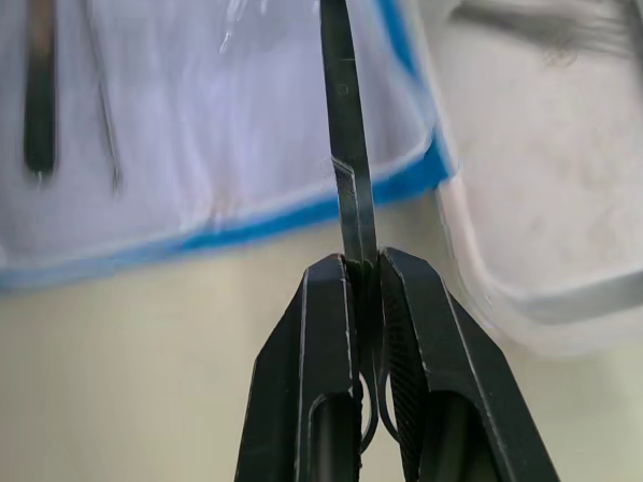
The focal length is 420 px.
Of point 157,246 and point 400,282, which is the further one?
point 157,246

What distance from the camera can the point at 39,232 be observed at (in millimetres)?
161

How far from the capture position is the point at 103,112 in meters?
0.173

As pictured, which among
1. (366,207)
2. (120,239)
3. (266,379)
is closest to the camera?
(266,379)

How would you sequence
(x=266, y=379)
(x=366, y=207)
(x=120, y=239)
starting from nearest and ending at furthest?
(x=266, y=379) < (x=366, y=207) < (x=120, y=239)

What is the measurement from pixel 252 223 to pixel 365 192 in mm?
83

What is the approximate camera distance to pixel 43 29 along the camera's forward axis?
0.565ft

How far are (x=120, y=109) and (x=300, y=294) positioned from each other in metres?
0.142

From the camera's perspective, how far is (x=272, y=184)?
0.587 feet

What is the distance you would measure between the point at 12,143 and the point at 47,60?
37mm

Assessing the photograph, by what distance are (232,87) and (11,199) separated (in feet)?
0.319

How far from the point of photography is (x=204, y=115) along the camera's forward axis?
180 mm

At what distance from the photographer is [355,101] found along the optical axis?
4.30 inches

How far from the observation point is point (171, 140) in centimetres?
17.6

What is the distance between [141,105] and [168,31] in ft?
0.119

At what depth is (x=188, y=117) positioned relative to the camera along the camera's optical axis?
17.9 centimetres

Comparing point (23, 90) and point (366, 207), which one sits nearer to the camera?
point (366, 207)

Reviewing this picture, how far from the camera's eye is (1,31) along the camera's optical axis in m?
0.169

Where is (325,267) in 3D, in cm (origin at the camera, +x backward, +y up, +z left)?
(-8.5, -0.5, -0.1)

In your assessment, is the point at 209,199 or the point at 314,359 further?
the point at 209,199

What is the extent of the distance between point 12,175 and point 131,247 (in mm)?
53

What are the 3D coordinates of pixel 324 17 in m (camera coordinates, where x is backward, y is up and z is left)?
(-0.113, 0.060, -0.001)

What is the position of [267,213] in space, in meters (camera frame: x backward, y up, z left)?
(-0.177, 0.011, 0.022)
